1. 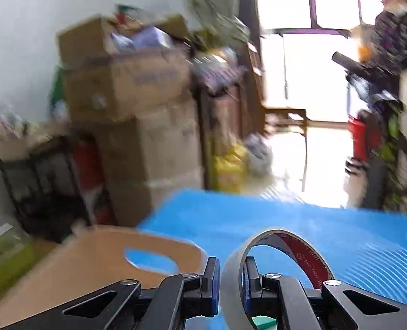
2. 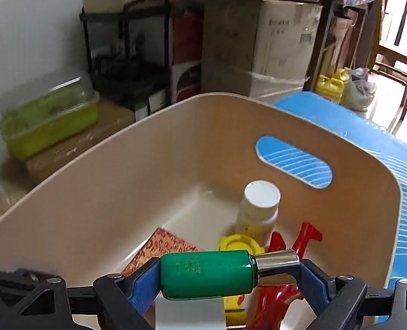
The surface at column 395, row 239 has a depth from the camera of thirteen centimetres.
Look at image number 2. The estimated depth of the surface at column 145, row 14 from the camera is seventy-seven centimetres.
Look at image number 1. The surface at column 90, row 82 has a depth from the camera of eighty-three centimetres.
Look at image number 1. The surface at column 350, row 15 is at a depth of two hundred thirty-four centimetres.
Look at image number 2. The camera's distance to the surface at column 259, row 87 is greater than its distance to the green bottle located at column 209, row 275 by seventy-nine centimetres.
